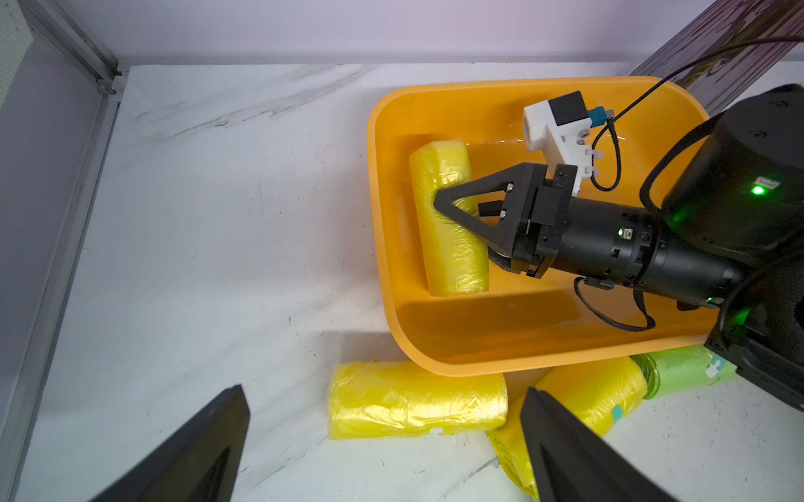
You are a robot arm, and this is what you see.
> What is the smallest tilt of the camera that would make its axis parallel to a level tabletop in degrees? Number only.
71
